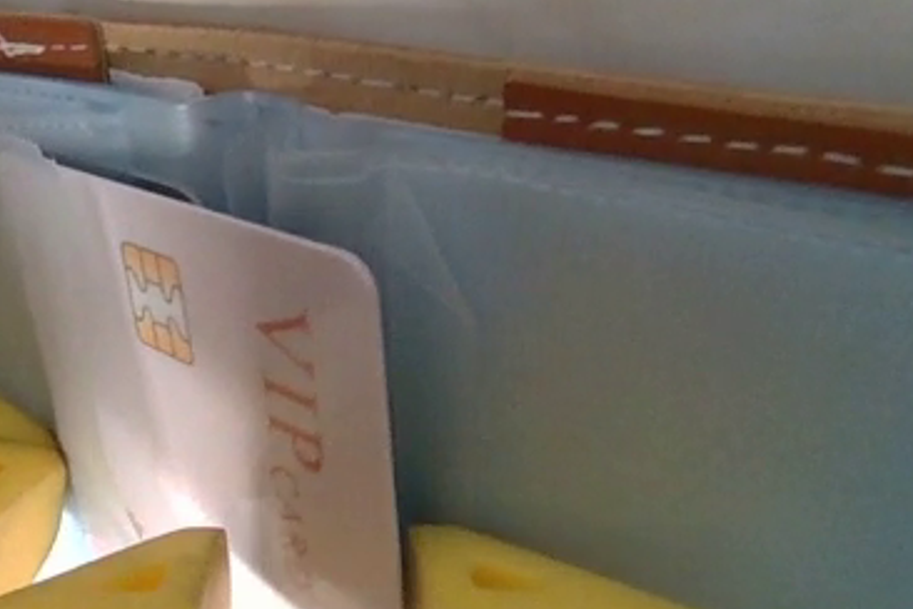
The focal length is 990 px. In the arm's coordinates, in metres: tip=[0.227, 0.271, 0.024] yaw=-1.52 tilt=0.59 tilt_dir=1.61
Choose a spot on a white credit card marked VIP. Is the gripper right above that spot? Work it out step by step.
White credit card marked VIP: pixel (265, 370)
Going straight down, the gripper lands at: (318, 573)
Gap right in the image ≈ -0.005 m
Gap up in the image ≈ 0.022 m
Image right, in the arm's axes = (cos(yaw), sin(yaw)) = (cos(-1.52), sin(-1.52)) = (0.051, -0.999)
Image up, in the arm's axes = (-sin(yaw), cos(yaw)) = (0.999, 0.051)
Move = gap right × image right + gap up × image up = -0.005 × (0.051, -0.999) + 0.022 × (0.999, 0.051) = (0.022, 0.006) m
Goal = tip + move = (0.227, 0.271) + (0.022, 0.006) = (0.249, 0.277) m
Length of the move = √(0.022² + 0.006²) = 0.023 m
Lined up (within 0.02 m)? 0.023 ≥ 0.02, so no
